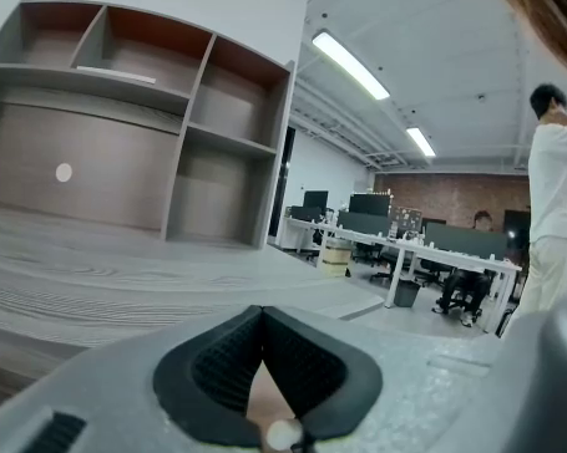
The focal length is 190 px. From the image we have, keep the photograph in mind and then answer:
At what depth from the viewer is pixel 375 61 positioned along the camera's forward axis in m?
1.81

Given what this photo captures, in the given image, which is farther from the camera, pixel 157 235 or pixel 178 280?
pixel 157 235

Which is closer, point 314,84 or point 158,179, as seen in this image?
point 158,179

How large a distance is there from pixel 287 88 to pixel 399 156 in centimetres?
499.8

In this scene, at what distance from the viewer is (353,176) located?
488.5 cm

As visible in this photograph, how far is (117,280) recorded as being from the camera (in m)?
0.16

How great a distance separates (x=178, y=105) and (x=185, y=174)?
7.56 inches

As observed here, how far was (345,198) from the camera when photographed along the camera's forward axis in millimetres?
4862

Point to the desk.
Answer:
(49,273)

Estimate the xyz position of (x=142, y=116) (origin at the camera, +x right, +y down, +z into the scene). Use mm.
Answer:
(-371, -295, 372)

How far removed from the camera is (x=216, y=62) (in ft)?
1.45

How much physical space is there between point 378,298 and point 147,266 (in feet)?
1.19

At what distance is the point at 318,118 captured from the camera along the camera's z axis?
11.804 feet

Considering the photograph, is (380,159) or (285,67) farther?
(380,159)

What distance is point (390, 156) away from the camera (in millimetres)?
4492

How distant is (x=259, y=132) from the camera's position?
589mm

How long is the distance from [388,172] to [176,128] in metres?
5.71

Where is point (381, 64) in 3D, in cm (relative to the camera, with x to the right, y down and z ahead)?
(133.3, -205.7, 182.6)
